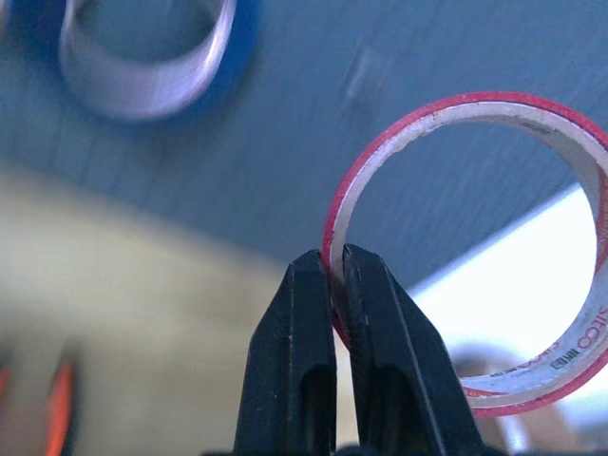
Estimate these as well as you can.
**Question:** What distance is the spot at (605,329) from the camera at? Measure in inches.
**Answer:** roughly 3.6 inches

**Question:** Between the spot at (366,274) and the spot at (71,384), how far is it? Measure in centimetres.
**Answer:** roughly 24.5 centimetres

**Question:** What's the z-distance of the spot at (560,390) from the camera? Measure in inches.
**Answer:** roughly 3.5 inches

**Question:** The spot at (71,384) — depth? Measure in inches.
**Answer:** roughly 9.4 inches

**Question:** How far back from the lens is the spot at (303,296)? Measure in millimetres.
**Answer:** roughly 74 millimetres

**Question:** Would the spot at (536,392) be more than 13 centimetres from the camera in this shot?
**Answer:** no

